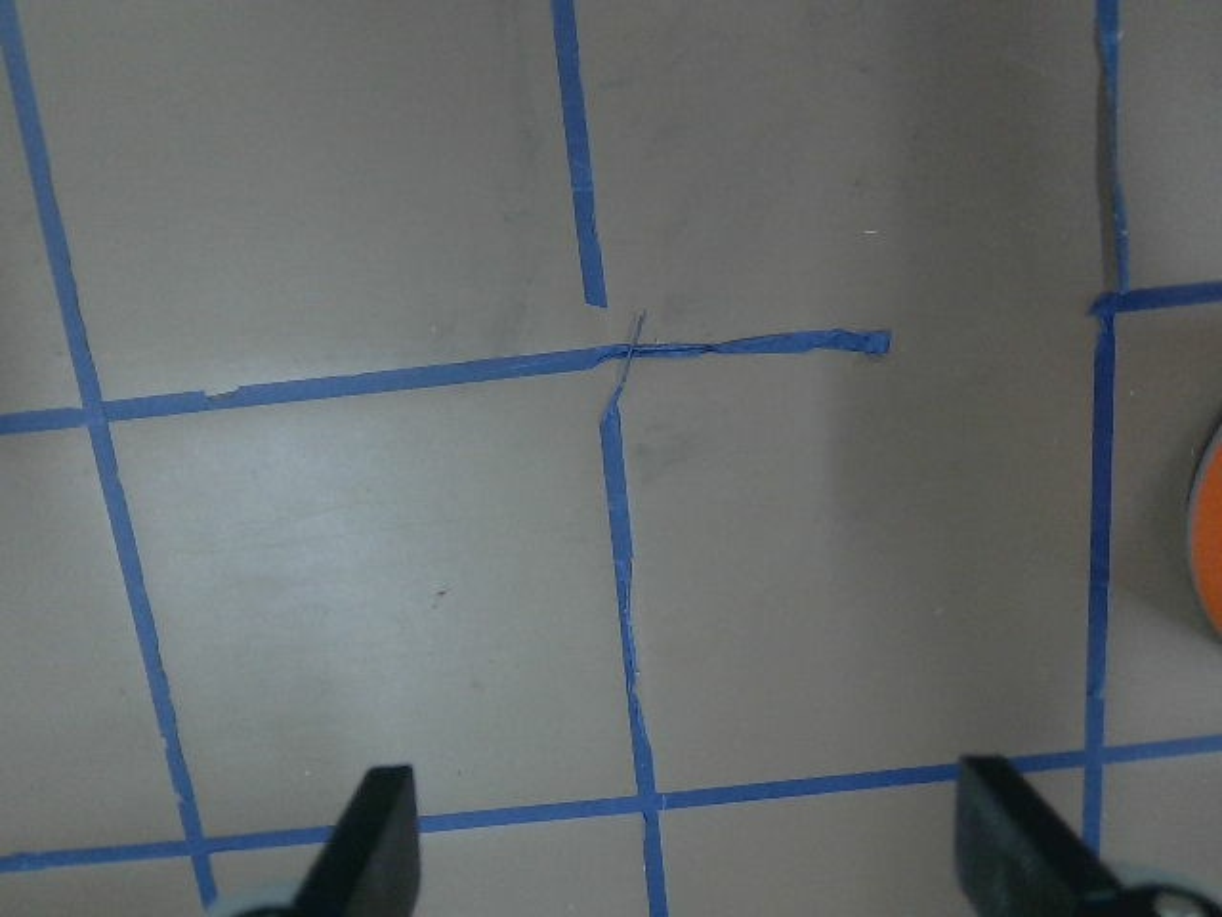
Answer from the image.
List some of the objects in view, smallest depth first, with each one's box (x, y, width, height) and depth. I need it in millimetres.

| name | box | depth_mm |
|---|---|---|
| blue tape strip | [1096, 0, 34, 292] | 391 |
| blue tape strip | [1094, 281, 128, 34] | 411 |
| blue tape strip | [552, 0, 55, 308] | 411 |
| blue tape strip | [105, 331, 785, 89] | 415 |
| blue tape strip | [1083, 315, 32, 535] | 416 |
| blue tape strip | [0, 409, 86, 27] | 422 |
| blue tape strip | [1104, 736, 118, 28] | 452 |
| blue tape strip | [663, 751, 422, 57] | 455 |
| blue tape strip | [420, 797, 223, 36] | 457 |
| blue tape strip | [204, 825, 130, 29] | 461 |
| blue tape strip | [0, 841, 191, 34] | 464 |

